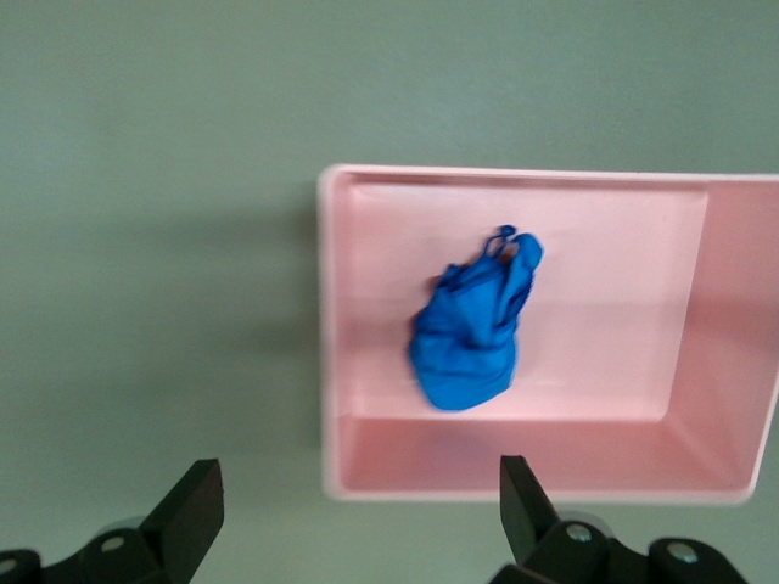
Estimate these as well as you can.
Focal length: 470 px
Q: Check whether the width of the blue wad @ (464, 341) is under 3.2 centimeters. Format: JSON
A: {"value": false}
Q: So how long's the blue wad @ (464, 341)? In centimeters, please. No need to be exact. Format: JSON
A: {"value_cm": 15}
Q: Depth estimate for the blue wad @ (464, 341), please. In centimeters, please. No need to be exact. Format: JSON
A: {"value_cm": 39}
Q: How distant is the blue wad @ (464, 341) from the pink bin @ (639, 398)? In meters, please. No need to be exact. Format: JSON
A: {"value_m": 0.19}
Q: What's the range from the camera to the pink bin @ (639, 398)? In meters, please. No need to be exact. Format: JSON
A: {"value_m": 0.43}
